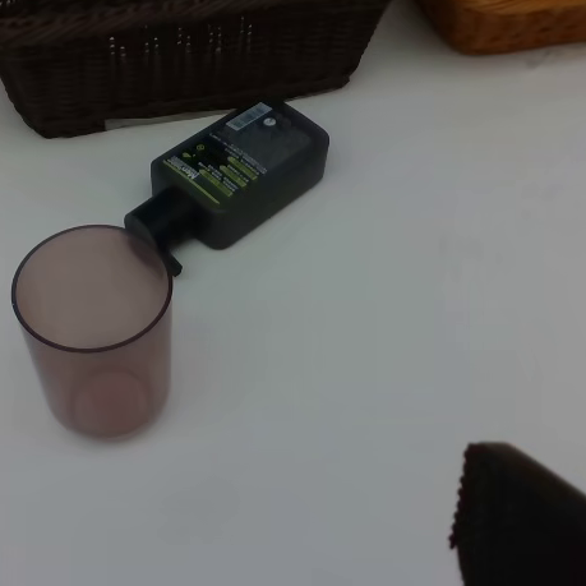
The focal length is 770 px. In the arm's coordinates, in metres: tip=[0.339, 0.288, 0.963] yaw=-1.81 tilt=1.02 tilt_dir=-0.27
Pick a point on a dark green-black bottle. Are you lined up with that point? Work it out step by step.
Dark green-black bottle: at (234, 172)
Where the gripper would land, going straight down: below the image
Error right in the image ≈ 0.032 m
Error up in the image ≈ 0.270 m
Image right, in the arm's axes = (cos(yaw), sin(yaw)) = (cos(-1.81), sin(-1.81)) = (-0.237, -0.972)
Image up, in the arm's axes = (-sin(yaw), cos(yaw)) = (0.972, -0.237)
Move = error right × image right + error up × image up = 0.032 × (-0.237, -0.972) + 0.270 × (0.972, -0.237) = (0.255, -0.095) m
Goal = tip + move = (0.339, 0.288) + (0.255, -0.095) = (0.594, 0.193) m
Length of the move = √(0.255² + (-0.095)²) = 0.272 m
Lined up (within 0.02 m)? 0.272 ≥ 0.02, so no
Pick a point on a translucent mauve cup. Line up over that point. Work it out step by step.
Translucent mauve cup: at (93, 332)
Where the gripper would land, going straight down: below the image
Error right in the image ≈ -0.043 m
Error up in the image ≈ 0.159 m
Image right, in the arm's axes = (cos(yaw), sin(yaw)) = (cos(-1.81), sin(-1.81)) = (-0.237, -0.972)
Image up, in the arm's axes = (-sin(yaw), cos(yaw)) = (0.972, -0.237)
Move = error right × image right + error up × image up = -0.043 × (-0.237, -0.972) + 0.159 × (0.972, -0.237) = (0.165, 0.004) m
Goal = tip + move = (0.339, 0.288) + (0.165, 0.004) = (0.504, 0.292) m
Length of the move = √(0.165² + 0.004²) = 0.165 m
Lined up before the move (within 0.02 m)? 0.165 ≥ 0.02, so no
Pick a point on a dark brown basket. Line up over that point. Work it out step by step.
Dark brown basket: at (165, 63)
Where the gripper would land, going straight down: below the image
Error right in the image ≈ -0.009 m
Error up in the image ≈ 0.355 m
Image right, in the arm's axes = (cos(yaw), sin(yaw)) = (cos(-1.81), sin(-1.81)) = (-0.237, -0.972)
Image up, in the arm's axes = (-sin(yaw), cos(yaw)) = (0.972, -0.237)
Move = error right × image right + error up × image up = -0.009 × (-0.237, -0.972) + 0.355 × (0.972, -0.237) = (0.347, -0.075) m
Goal = tip + move = (0.339, 0.288) + (0.347, -0.075) = (0.686, 0.213) m
Length of the move = √(0.347² + (-0.075)²) = 0.355 m
Lined up before the move (within 0.02 m)? 0.355 ≥ 0.02, so no
